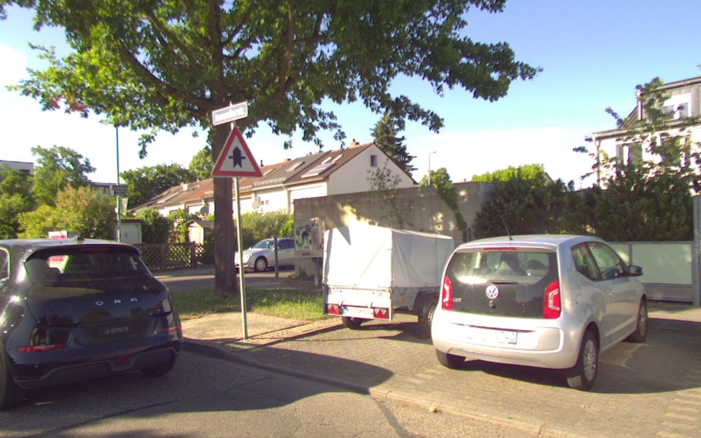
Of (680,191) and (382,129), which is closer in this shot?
(680,191)

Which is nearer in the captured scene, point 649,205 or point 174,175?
point 649,205

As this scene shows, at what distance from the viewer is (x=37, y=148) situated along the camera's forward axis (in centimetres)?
6488

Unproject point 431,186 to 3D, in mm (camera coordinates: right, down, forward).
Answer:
(1918, -752, 12692)

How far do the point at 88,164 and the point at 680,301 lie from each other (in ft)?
230

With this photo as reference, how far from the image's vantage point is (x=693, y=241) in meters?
9.24

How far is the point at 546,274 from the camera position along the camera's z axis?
5.22m

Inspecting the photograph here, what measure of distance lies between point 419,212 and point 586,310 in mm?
7964

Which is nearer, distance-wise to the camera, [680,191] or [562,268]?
[562,268]

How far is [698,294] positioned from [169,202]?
189ft

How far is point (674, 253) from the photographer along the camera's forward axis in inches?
367

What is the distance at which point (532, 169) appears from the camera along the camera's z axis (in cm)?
5501

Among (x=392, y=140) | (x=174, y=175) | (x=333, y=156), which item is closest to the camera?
(x=333, y=156)

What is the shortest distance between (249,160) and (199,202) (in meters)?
48.7

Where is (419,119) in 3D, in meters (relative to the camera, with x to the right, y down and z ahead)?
(1.52, -2.17, 11.88)

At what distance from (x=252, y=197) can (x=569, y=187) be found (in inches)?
1465

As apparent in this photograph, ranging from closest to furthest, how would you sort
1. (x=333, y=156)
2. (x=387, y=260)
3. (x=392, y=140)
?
(x=387, y=260) < (x=333, y=156) < (x=392, y=140)

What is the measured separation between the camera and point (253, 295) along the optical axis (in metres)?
11.1

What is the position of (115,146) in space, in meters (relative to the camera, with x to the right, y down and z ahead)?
(-9.52, -2.87, 20.75)

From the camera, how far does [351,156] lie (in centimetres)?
4028

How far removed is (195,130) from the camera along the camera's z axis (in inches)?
469

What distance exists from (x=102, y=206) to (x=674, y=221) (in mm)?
19872

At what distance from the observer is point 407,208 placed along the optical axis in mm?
13087
